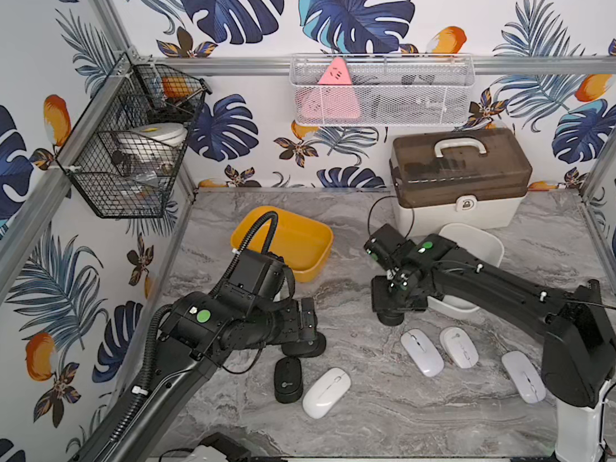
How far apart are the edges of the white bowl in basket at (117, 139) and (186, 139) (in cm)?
12.3
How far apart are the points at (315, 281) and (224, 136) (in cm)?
47.0
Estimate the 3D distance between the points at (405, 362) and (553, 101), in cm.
73.2
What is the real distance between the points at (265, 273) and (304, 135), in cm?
66.3
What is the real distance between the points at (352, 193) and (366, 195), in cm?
4.4
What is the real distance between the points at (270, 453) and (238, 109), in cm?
79.7
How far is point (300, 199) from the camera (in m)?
1.218
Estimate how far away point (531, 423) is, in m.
0.833
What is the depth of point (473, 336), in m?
0.941
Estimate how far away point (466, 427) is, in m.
0.828
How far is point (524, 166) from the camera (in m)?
1.012
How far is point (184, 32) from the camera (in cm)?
90.7
